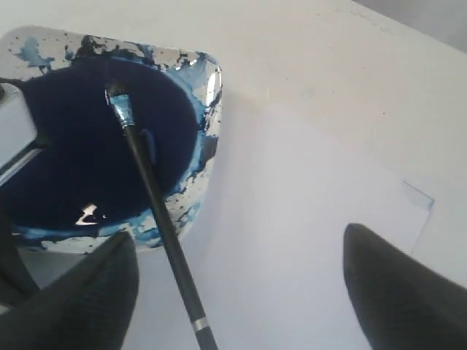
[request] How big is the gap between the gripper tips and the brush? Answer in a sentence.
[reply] I'd put it at 28.4 cm.
